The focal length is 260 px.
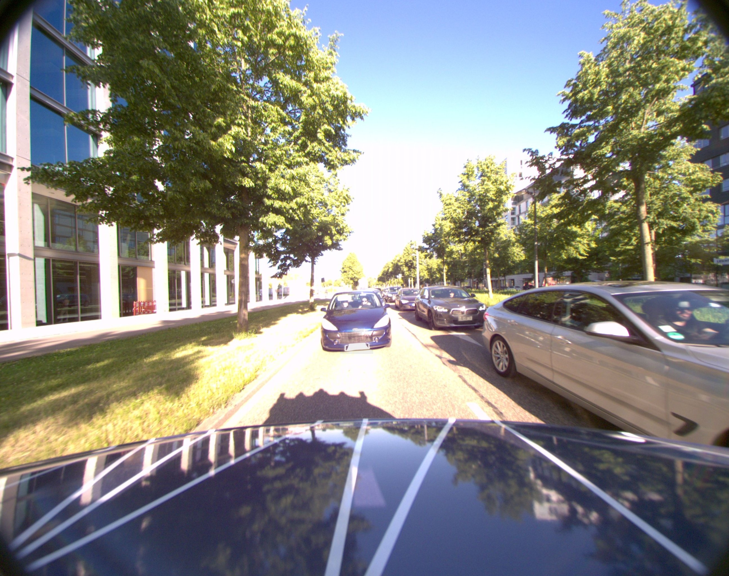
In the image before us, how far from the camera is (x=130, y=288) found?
59.1 ft

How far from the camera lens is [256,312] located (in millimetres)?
20118

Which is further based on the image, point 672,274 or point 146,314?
point 672,274

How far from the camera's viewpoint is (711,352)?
2.45 metres

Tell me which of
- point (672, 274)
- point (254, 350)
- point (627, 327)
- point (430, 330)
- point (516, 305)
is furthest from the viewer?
point (672, 274)

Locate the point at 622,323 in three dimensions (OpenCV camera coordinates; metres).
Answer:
(2.34, 0.30, 2.34)

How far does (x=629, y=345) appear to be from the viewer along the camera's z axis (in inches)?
84.8

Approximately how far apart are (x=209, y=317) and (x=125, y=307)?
7.41 meters

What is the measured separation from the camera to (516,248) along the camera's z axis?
38.9 meters

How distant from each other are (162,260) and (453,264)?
52.6 m

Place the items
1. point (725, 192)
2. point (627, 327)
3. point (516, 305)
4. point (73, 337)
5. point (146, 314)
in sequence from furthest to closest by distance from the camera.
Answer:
point (725, 192), point (146, 314), point (73, 337), point (516, 305), point (627, 327)

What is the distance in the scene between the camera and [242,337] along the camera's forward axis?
25.1 feet

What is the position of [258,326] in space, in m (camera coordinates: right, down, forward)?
(-4.76, 1.58, 11.31)

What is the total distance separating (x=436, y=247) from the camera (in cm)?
2813

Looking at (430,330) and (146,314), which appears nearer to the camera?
(430,330)

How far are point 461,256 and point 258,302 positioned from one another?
3709 cm

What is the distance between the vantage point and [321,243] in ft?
58.2

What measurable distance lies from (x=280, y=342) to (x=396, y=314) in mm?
8553

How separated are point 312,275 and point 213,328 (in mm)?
8085

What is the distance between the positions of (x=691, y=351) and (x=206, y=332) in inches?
473

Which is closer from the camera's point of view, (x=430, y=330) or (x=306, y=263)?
(x=430, y=330)

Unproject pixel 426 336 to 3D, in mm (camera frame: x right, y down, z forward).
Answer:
(1968, 1469, 8319)

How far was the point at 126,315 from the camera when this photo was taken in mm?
17949
